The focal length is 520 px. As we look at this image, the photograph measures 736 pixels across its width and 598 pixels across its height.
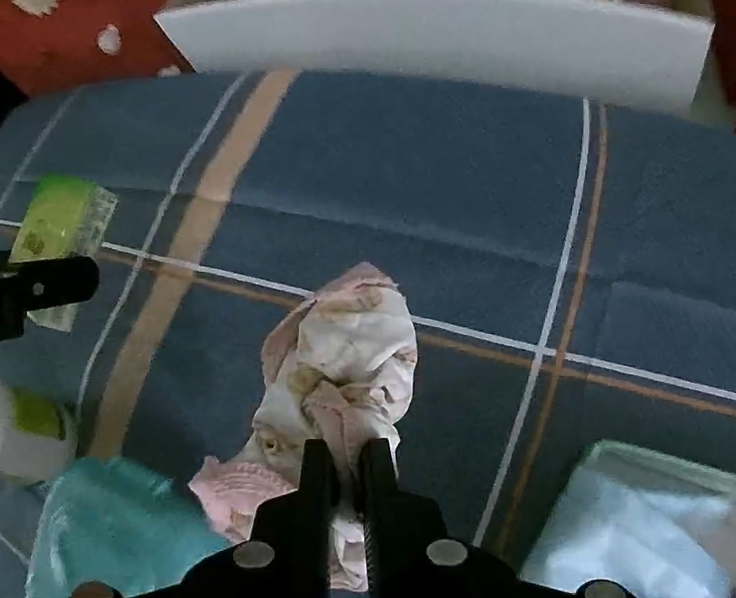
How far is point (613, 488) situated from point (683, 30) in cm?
25.3

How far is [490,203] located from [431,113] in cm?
7.1

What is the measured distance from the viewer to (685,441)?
7.29 inches

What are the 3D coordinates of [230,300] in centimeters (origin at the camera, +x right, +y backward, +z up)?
(-7.3, -26.9, -0.1)

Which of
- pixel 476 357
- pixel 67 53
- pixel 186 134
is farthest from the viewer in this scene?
pixel 67 53

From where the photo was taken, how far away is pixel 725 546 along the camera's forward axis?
0.159 meters

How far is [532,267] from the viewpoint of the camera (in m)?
0.233

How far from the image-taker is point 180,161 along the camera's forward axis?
32.1cm

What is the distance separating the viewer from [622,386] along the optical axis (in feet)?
0.664

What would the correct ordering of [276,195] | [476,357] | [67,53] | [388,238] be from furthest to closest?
[67,53], [276,195], [388,238], [476,357]

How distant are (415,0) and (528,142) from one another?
117 mm

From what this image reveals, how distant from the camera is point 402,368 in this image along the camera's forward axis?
128mm

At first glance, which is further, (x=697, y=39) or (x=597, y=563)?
(x=697, y=39)

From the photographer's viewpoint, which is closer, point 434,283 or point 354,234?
point 434,283

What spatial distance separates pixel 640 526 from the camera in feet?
0.447

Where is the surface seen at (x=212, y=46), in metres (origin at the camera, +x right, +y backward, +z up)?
(-0.123, -0.371, 0.207)

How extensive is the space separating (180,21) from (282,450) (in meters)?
0.370

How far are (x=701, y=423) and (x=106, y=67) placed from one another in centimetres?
55.6

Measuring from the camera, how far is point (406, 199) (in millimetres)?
265

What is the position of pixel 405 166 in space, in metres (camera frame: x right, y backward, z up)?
(0.020, -0.274, 0.072)

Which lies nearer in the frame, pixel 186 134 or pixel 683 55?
pixel 683 55

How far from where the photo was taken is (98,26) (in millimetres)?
388

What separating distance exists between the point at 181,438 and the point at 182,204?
145 mm
